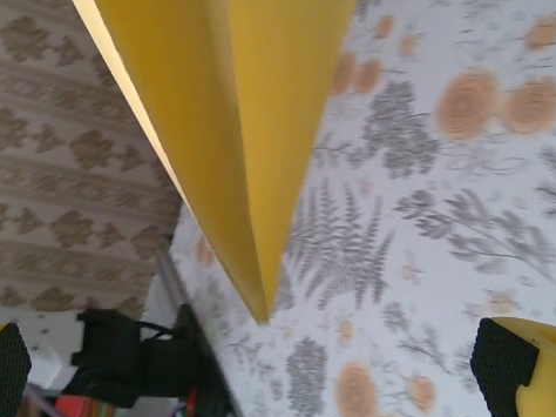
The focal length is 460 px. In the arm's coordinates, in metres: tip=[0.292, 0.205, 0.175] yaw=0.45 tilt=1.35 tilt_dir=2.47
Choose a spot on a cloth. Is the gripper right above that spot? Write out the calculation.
Cloth: at (458, 203)
Where the gripper would land: right of the image
Error right in the image ≈ -0.056 m
Error up in the image ≈ 0.106 m
Image right, in the arm's axes = (cos(yaw), sin(yaw)) = (cos(0.45), sin(0.45)) = (0.900, 0.435)
Image up, in the arm's axes = (-sin(yaw), cos(yaw)) = (-0.435, 0.900)
Move = error right × image right + error up × image up = -0.056 × (0.900, 0.435) + 0.106 × (-0.435, 0.900) = (-0.097, 0.071) m
Target = tip + move = (0.292, 0.205) + (-0.097, 0.071) = (0.195, 0.276) m
Distance to move = √((-0.097)² + 0.071²) = 0.120 m
Lined up (within 0.02 m)? 0.120 ≥ 0.02, so no
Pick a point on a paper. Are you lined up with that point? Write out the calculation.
Paper: at (223, 73)
Where the gripper would land: right of the image
Error right in the image ≈ 0.033 m, after correcting for the viewing angle (in raw pixels, the point is left of the landing spot)
Error up in the image ≈ 0.036 m
Image right, in the arm's axes = (cos(yaw), sin(yaw)) = (cos(0.45), sin(0.45)) = (0.900, 0.435)
Image up, in the arm's axes = (-sin(yaw), cos(yaw)) = (-0.435, 0.900)
Move = error right × image right + error up × image up = 0.033 × (0.900, 0.435) + 0.036 × (-0.435, 0.900) = (0.014, 0.047) m
Target = tip + move = (0.292, 0.205) + (0.014, 0.047) = (0.306, 0.252) m
Distance to move = √(0.014² + 0.047²) = 0.049 m
Lined up (within 0.02 m)? 0.049 ≥ 0.02, so no
